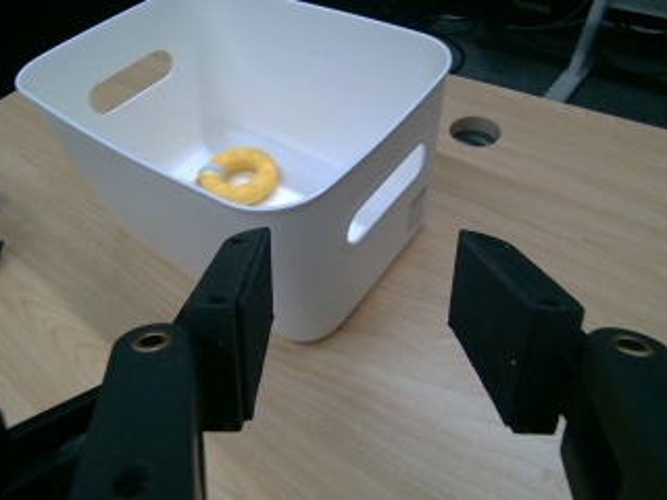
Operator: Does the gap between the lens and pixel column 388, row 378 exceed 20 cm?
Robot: Yes
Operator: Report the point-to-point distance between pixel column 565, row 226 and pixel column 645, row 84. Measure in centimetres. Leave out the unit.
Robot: 149.5
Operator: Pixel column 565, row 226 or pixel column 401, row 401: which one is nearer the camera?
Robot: pixel column 401, row 401
